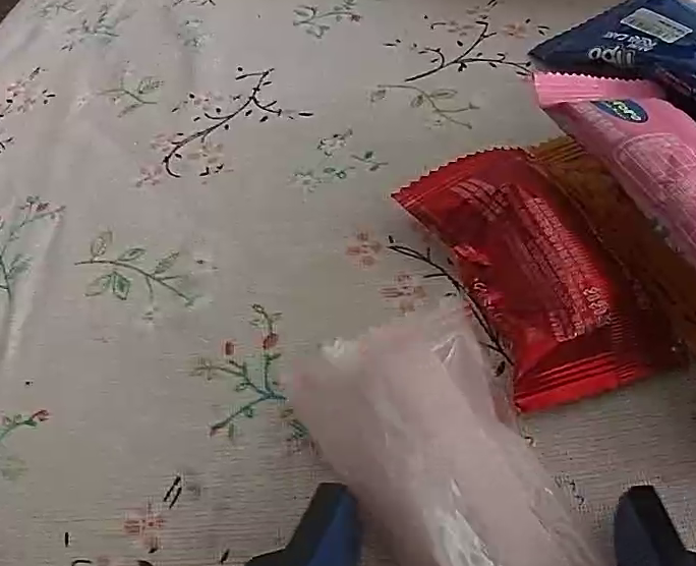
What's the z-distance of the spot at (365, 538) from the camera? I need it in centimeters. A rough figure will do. Maybe 12 cm.
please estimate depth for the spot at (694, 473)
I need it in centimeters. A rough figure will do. Maybe 12 cm.
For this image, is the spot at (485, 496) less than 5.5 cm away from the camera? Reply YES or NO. NO.
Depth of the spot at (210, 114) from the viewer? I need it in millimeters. It's 211 mm away.
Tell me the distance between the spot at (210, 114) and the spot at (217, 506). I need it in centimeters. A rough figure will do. That's roughly 13 cm.
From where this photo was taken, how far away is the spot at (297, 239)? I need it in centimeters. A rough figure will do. Close to 17 cm.
